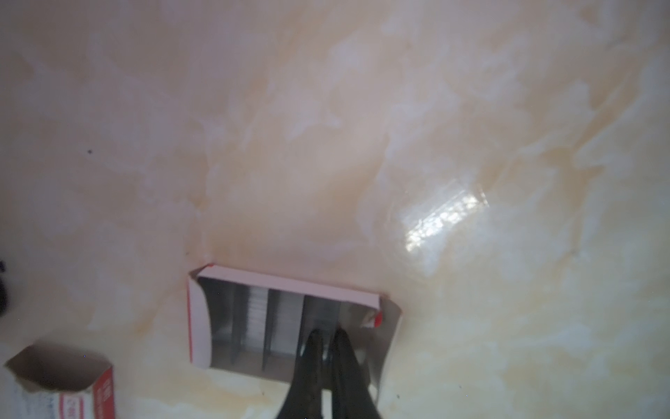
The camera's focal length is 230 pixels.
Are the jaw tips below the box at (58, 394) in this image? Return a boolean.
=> False.
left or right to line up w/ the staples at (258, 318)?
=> Left.
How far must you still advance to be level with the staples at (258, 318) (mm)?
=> About 6 millimeters.
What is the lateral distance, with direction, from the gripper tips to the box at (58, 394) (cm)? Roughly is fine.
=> 11 centimeters to the left.
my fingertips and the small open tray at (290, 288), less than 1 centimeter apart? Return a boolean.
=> False
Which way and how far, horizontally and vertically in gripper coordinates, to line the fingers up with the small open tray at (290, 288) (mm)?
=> 13 millimeters to the left, 23 millimeters up.
